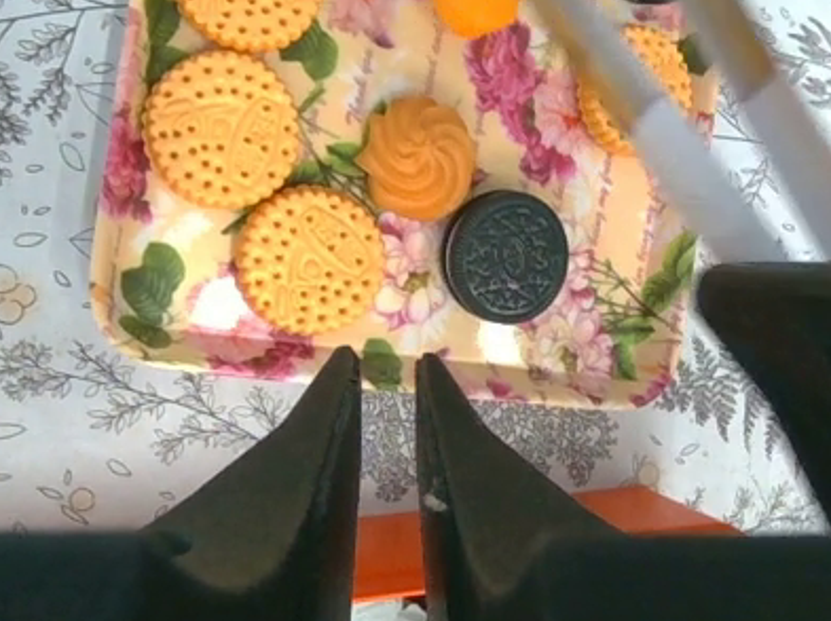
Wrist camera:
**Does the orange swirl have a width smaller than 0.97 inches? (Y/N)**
N

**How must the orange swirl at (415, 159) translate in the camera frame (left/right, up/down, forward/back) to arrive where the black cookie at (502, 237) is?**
right by 1.2 inches, down by 1.0 inches, forward by 0.5 inches

